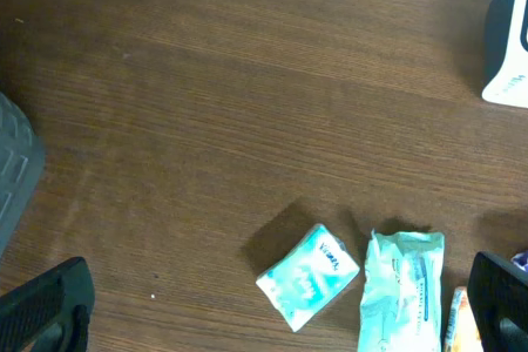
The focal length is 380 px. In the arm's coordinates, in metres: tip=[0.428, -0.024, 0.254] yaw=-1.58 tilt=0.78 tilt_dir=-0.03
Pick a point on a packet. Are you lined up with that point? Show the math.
Packet: at (304, 281)
Where the gripper would land, going straight down: (272, 272)
Gap right in the picture ≈ 0.027 m
Gap up in the picture ≈ -0.007 m
Picture right, in the arm's axes = (cos(yaw), sin(yaw)) = (cos(-1.58), sin(-1.58)) = (-0.009, -1.000)
Picture up, in the arm's axes = (-sin(yaw), cos(yaw)) = (1.000, -0.009)
Move = gap right × picture right + gap up × picture up = 0.027 × (-0.009, -1.000) + (-0.007) × (1.000, -0.009) = (-0.007, -0.027) m
Target = tip + move = (0.428, -0.024) + (-0.007, -0.027) = (0.421, -0.051) m
Length of the move = √((-0.007)² + (-0.027)²) = 0.028 m
Lined up (within 0.02 m)? 0.028 ≥ 0.02, so no
